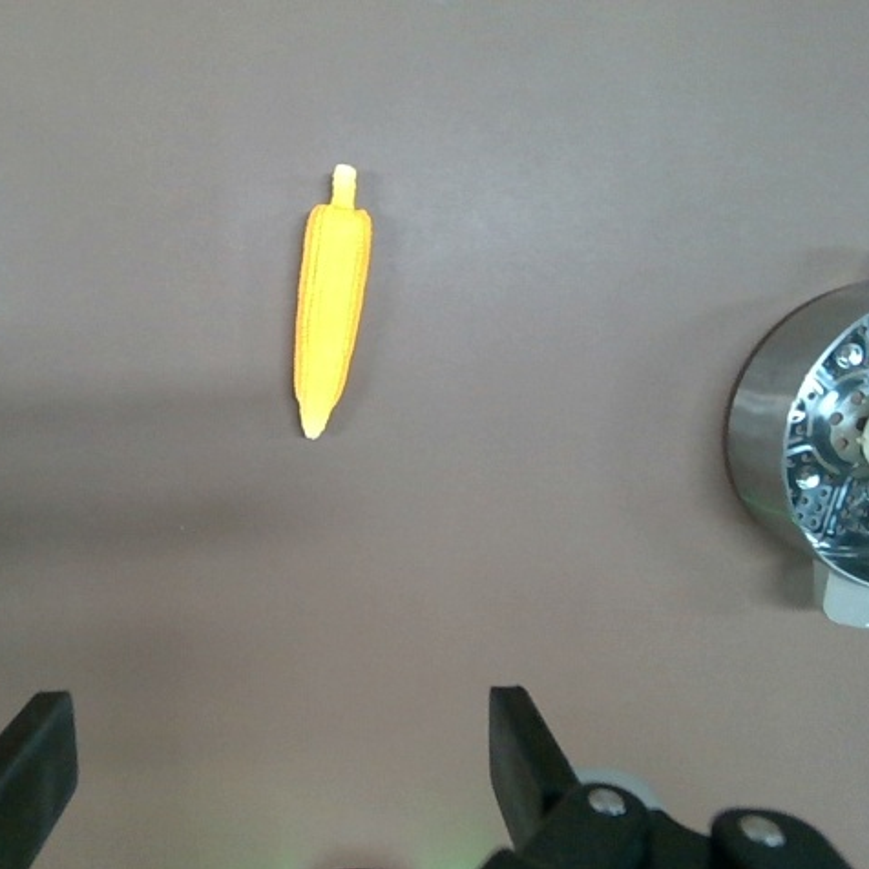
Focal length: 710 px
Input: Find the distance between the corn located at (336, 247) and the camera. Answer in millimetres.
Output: Roughly 531mm from the viewpoint.
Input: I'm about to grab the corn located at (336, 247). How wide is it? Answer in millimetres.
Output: The corn located at (336, 247): about 49mm.
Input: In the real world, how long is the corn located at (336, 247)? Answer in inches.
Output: Probably 8.4in.
